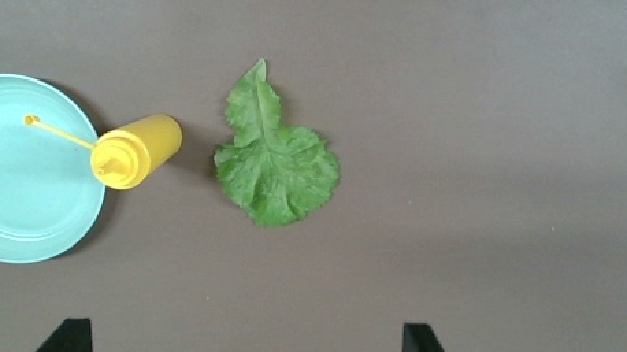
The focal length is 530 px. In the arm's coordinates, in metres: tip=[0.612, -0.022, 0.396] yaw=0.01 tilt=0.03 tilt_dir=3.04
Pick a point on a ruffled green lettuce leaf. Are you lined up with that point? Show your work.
Ruffled green lettuce leaf: at (277, 160)
Spot straight below the gripper: (283, 157)
Offset right in the picture ≈ -0.006 m
Offset up in the picture ≈ -0.004 m
Picture right, in the arm's axes = (cos(yaw), sin(yaw)) = (cos(0.01), sin(0.01)) = (1.000, 0.010)
Picture up, in the arm's axes = (-sin(yaw), cos(yaw)) = (-0.010, 1.000)
Move = offset right · picture right + offset up · picture up = -0.006 · (1.000, 0.010) + (-0.004) · (-0.010, 1.000) = (-0.006, -0.004) m
Goal = tip + move = (0.612, -0.022) + (-0.006, -0.004) = (0.606, -0.026) m
Distance to move = √((-0.006)² + (-0.004)²) = 0.007 m
Lined up (within 0.02 m)? 0.007 < 0.02, so yes
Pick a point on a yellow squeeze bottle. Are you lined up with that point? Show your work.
Yellow squeeze bottle: at (136, 151)
Spot straight below the gripper: (283, 157)
Offset right in the picture ≈ -0.111 m
Offset up in the picture ≈ 0.026 m
Picture right, in the arm's axes = (cos(yaw), sin(yaw)) = (cos(0.01), sin(0.01)) = (1.000, 0.010)
Picture up, in the arm's axes = (-sin(yaw), cos(yaw)) = (-0.010, 1.000)
Move = offset right · picture right + offset up · picture up = -0.111 · (1.000, 0.010) + 0.026 · (-0.010, 1.000) = (-0.111, 0.025) m
Goal = tip + move = (0.612, -0.022) + (-0.111, 0.025) = (0.501, 0.003) m
Distance to move = √((-0.111)² + 0.025²) = 0.114 m
Lined up (within 0.02 m)? 0.114 ≥ 0.02, so no
